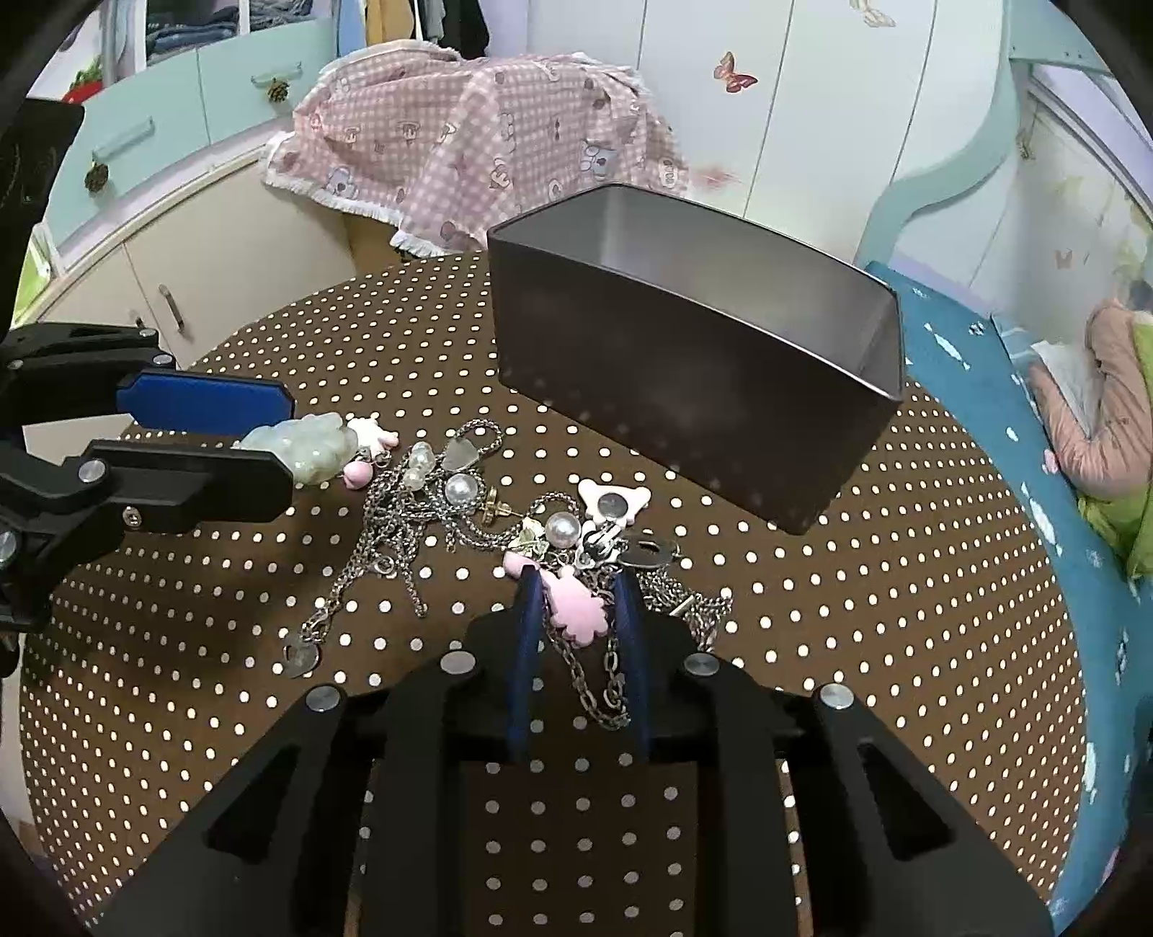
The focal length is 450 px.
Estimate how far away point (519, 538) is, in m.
0.140
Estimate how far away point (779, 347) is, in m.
0.105
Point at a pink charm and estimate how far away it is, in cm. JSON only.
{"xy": [578, 610], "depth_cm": 12.2}
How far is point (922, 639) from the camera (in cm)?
11.9
